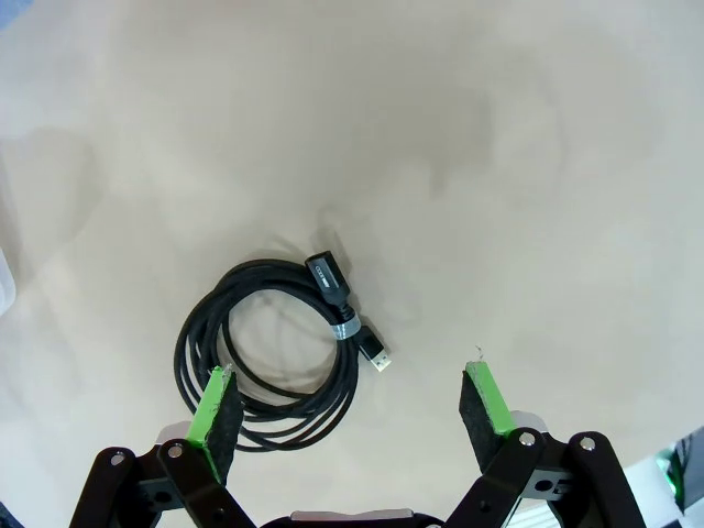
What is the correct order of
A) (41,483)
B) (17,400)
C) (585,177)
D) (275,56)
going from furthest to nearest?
(41,483) > (17,400) > (585,177) > (275,56)

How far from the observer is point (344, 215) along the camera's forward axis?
0.250 m

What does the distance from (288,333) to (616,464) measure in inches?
8.95

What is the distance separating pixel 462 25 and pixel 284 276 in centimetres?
19.6

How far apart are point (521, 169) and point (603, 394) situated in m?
0.217

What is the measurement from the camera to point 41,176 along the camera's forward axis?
0.788 feet

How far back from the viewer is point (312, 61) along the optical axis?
0.220 meters

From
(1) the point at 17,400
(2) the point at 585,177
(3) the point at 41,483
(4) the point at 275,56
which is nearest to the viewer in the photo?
(4) the point at 275,56

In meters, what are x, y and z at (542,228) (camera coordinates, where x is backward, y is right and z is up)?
(-0.251, 0.132, 0.029)

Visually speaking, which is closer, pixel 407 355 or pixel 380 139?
pixel 380 139

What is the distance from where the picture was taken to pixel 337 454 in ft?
1.019

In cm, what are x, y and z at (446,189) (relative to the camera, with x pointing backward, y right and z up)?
(-24.4, 6.0, 5.2)

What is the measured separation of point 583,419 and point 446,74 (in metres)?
0.311

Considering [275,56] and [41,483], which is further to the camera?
[41,483]

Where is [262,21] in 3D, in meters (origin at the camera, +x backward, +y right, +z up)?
(-0.212, -0.055, 0.157)

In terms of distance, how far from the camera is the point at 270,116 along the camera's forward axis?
0.231 m

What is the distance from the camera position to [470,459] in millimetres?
314

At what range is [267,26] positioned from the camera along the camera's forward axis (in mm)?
213

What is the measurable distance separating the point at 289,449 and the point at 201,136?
0.241 metres

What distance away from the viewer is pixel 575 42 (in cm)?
21.0

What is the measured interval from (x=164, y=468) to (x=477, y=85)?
0.252 meters

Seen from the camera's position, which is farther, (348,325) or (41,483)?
(41,483)

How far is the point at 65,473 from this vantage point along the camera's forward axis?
13.39 inches
